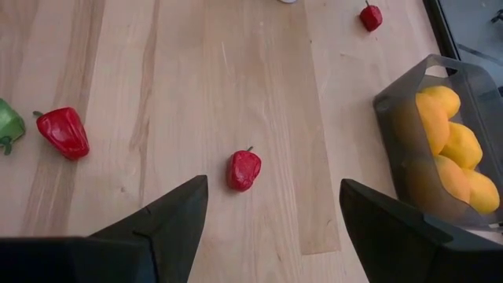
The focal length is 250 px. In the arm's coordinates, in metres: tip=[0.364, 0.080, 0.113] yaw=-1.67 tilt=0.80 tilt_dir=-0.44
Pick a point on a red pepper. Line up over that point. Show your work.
Red pepper: pixel (60, 126)
Where the gripper would land: (216, 216)
Offset right in the picture ≈ -0.119 m
Offset up in the picture ≈ 0.051 m
Picture right, in the arm's axes = (cos(yaw), sin(yaw)) = (cos(-1.67), sin(-1.67)) = (-0.099, -0.995)
Picture up, in the arm's axes = (-sin(yaw), cos(yaw)) = (0.995, -0.099)
Move = offset right × picture right + offset up × picture up = -0.119 × (-0.099, -0.995) + 0.051 × (0.995, -0.099) = (0.063, 0.113) m
New position = tip + move = (0.364, 0.080) + (0.063, 0.113) = (0.427, 0.193) m
Distance to move = √(0.063² + 0.113²) = 0.129 m
Lined up already (within 0.02 m)? 0.129 ≥ 0.02, so no
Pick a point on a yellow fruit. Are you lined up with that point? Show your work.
Yellow fruit: pixel (484, 196)
Where the gripper would land: (216, 216)
Offset right in the picture ≈ 0.310 m
Offset up in the picture ≈ 0.031 m
Picture right, in the arm's axes = (cos(yaw), sin(yaw)) = (cos(-1.67), sin(-1.67)) = (-0.099, -0.995)
Picture up, in the arm's axes = (-sin(yaw), cos(yaw)) = (0.995, -0.099)
Move = offset right × picture right + offset up × picture up = 0.310 × (-0.099, -0.995) + 0.031 × (0.995, -0.099) = (0.000, -0.312) m
New position = tip + move = (0.364, 0.080) + (0.000, -0.312) = (0.364, -0.232) m
Distance to move = √(0.000² + (-0.312)²) = 0.312 m
Lined up (within 0.02 m)? 0.312 ≥ 0.02, so no
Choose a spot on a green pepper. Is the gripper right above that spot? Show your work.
Green pepper: pixel (12, 129)
Where the gripper would land: (216, 216)
Offset right in the picture ≈ -0.147 m
Offset up in the picture ≈ 0.047 m
Picture right, in the arm's axes = (cos(yaw), sin(yaw)) = (cos(-1.67), sin(-1.67)) = (-0.099, -0.995)
Picture up, in the arm's axes = (-sin(yaw), cos(yaw)) = (0.995, -0.099)
Move = offset right × picture right + offset up × picture up = -0.147 × (-0.099, -0.995) + 0.047 × (0.995, -0.099) = (0.061, 0.142) m
New position = tip + move = (0.364, 0.080) + (0.061, 0.142) = (0.425, 0.222) m
Distance to move = √(0.061² + 0.142²) = 0.155 m
Lined up (within 0.02 m)? 0.155 ≥ 0.02, so no
